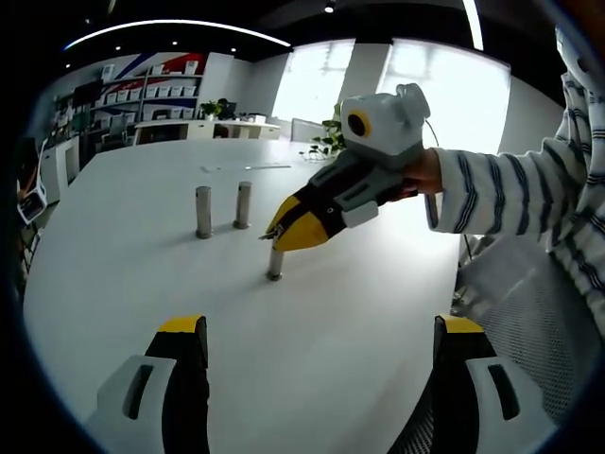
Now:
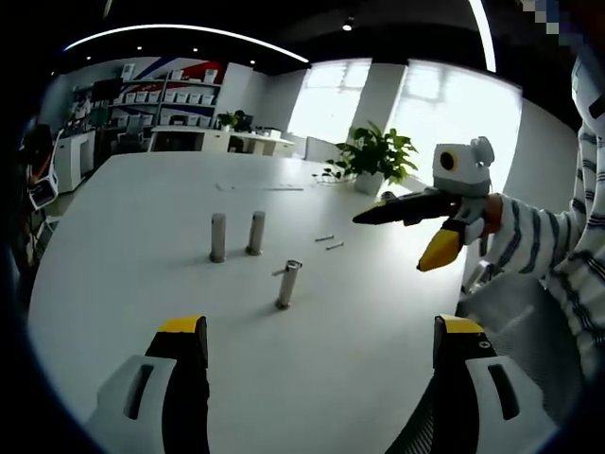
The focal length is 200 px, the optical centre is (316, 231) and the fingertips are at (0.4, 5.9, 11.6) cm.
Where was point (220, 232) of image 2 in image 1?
[205, 206]
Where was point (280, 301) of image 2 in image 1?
[271, 272]
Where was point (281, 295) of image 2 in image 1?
[271, 266]
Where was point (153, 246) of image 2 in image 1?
[139, 230]
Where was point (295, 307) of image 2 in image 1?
[287, 277]
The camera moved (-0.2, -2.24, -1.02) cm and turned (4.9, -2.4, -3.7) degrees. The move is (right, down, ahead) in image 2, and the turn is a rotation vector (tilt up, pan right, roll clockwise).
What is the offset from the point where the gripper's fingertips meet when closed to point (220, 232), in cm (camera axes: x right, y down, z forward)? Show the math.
Same point in image 1: (205, 206)
Lens distortion: too large to triangulate
Estimated depth ≈ 23.3 cm
Right of the camera ≈ -12.3 cm
Down from the camera ≈ 0.1 cm
From the fingertips = (right, down, depth) - fingertips = (-12.3, 0.1, 23.3) - (0.4, 5.9, 11.6) = (-12.7, -5.8, 11.7) cm
Would the fingertips close on that exact spot? no
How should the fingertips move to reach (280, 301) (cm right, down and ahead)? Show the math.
Same point in image 1: (271, 272)
Lens distortion: too large to triangulate
Estimated depth ≈ 21.6 cm
Right of the camera ≈ -4.2 cm
Down from the camera ≈ 8.0 cm
From the fingertips = (right, down, depth) - fingertips = (-4.2, 8.0, 21.6) - (0.4, 5.9, 11.6) = (-4.6, 2.1, 10.0) cm
Would the fingertips close on that exact spot? no
